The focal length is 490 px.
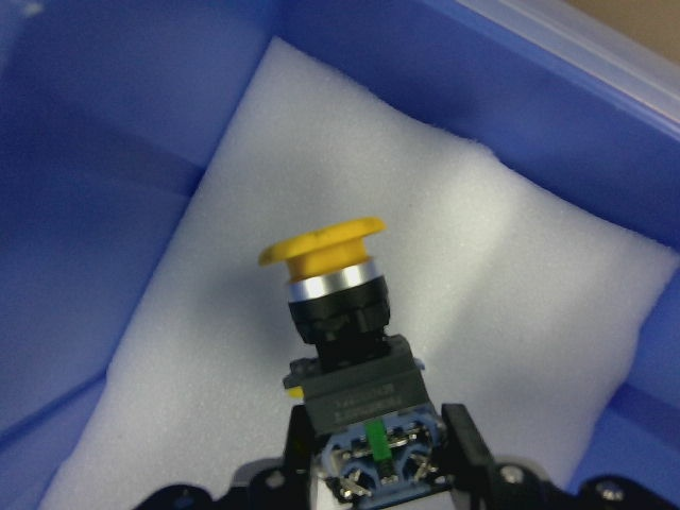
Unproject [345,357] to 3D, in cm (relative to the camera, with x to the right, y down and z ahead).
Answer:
(0.0, 3.0, 14.1)

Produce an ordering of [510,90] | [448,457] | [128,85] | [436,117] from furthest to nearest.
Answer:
1. [436,117]
2. [510,90]
3. [448,457]
4. [128,85]

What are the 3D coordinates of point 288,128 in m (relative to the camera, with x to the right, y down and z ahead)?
(-0.022, -0.047, 0.186)

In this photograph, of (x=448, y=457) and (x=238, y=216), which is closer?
(x=448, y=457)

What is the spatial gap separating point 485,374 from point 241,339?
0.315ft

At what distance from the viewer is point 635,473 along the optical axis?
0.171m

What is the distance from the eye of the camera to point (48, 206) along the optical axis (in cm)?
10.2

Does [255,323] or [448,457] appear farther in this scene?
[255,323]

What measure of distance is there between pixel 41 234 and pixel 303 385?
7.4 cm

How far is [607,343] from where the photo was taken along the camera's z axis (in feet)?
0.635

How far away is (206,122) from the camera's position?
0.164 metres

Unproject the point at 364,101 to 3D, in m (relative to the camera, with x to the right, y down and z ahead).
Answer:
(0.007, -0.057, 0.186)

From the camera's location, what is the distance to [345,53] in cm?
17.7

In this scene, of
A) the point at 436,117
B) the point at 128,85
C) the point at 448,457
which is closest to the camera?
the point at 128,85

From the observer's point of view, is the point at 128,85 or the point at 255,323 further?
the point at 255,323

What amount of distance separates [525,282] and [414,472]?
0.295 feet

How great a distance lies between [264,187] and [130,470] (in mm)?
122

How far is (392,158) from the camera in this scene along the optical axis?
0.615 ft

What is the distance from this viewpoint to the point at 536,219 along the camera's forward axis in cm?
19.0

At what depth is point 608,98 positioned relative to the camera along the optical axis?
149 mm

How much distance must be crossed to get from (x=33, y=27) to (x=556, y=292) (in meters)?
0.182

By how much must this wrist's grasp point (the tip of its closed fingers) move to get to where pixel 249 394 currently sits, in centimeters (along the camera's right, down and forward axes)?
(-4.9, -0.4, 3.1)

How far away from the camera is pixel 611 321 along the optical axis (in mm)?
193

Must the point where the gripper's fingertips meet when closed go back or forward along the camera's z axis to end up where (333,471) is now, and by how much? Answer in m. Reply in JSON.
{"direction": "back", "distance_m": 0.026}

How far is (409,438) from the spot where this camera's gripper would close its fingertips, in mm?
25

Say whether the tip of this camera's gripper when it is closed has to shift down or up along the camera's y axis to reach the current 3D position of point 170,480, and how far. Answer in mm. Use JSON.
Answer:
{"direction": "down", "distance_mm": 30}

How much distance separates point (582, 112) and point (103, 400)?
0.200 m
